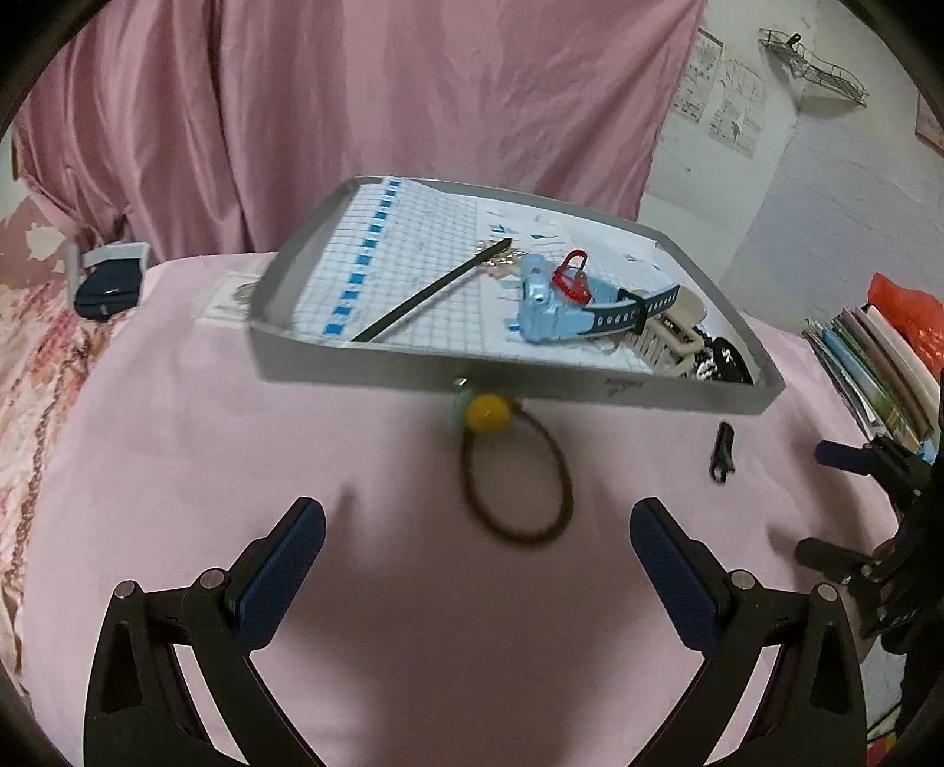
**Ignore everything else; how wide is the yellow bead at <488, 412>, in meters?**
0.020 meters

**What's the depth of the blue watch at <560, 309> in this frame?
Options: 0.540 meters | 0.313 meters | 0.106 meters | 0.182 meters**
0.182 meters

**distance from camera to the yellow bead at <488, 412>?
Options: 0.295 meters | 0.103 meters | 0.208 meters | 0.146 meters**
0.146 meters

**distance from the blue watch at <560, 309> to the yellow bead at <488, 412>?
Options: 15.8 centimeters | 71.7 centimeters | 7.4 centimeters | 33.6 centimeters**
7.4 centimeters

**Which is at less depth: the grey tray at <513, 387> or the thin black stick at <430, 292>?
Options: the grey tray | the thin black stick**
the grey tray

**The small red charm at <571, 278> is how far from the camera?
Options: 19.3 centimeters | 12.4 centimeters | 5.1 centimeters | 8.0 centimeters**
19.3 centimeters

